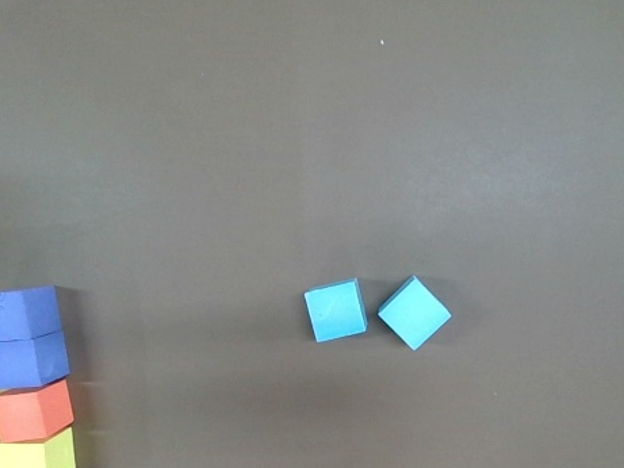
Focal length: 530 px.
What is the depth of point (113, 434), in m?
0.71
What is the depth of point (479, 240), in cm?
64.1
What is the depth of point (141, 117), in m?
0.64
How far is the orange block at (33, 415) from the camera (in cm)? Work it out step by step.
True span ~ 6.5 cm
Edge pixels: (28, 389), (38, 438)
Span in the image = sqrt((38 - 28)**2 + (438 - 389)**2) = 50 px
Distance from the camera = focal length * true span / span in the image = 530 * 6.5 / 50 = 68.9 cm
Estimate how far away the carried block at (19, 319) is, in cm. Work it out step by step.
True span ~ 6.0 cm
Edge pixels: (16, 289), (22, 339)
Span in the image = sqrt((22 - 16)**2 + (339 - 289)**2) = 50 px
Distance from the camera = focal length * true span / span in the image = 530 * 6.0 / 50 = 63.6 cm
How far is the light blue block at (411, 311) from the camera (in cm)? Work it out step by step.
True span ~ 6.3 cm
Edge pixels: (395, 294), (432, 333)
Span in the image = sqrt((432 - 395)**2 + (333 - 294)**2) = 54 px
Distance from the camera = focal length * true span / span in the image = 530 * 6.3 / 54 = 61.8 cm
